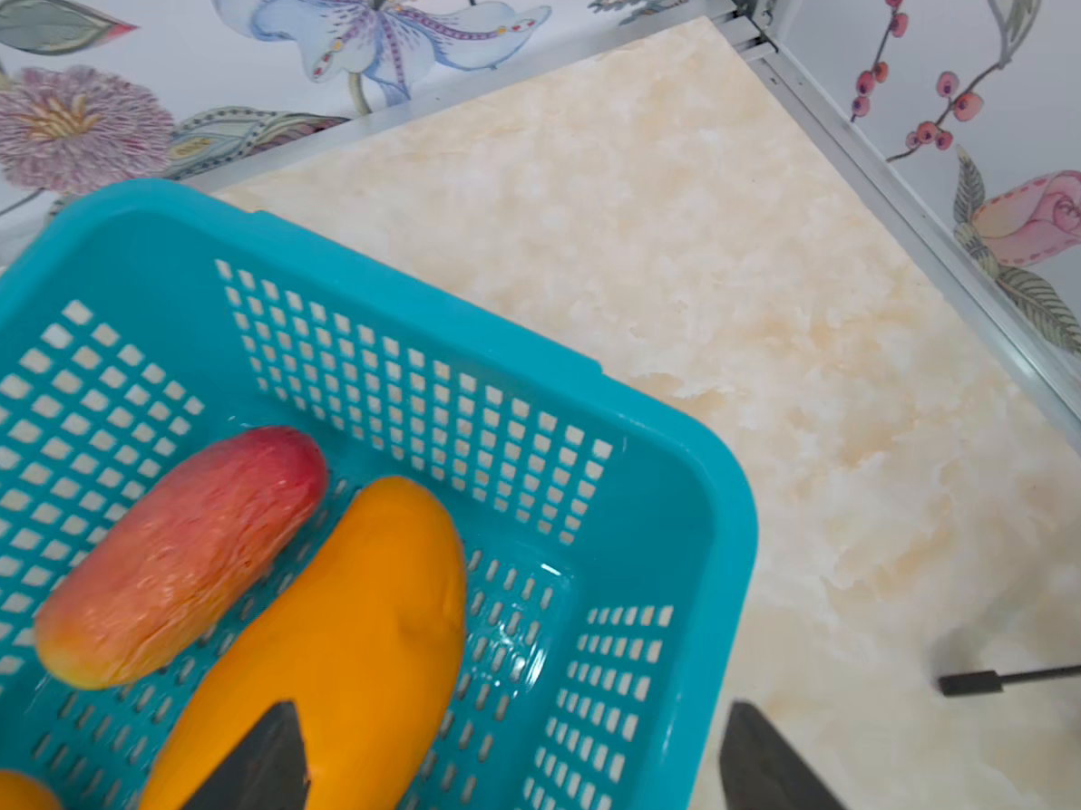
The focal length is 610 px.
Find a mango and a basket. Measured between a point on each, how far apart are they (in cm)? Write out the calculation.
Mango: at (195, 542), depth ≈ 23.2 cm
Basket: at (183, 323), depth ≈ 25.3 cm
Offset across the image ≈ 8.2 cm
Depth offset = 25.3 - 23.2 = 2.1 cm
Straight-line distance = sqrt(offset across the image^2 + depth offset^2) = sqrt(8.2^2 + 2.1^2) = 8.5 cm
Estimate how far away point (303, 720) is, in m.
0.196
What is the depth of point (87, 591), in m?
0.218
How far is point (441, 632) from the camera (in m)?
0.219
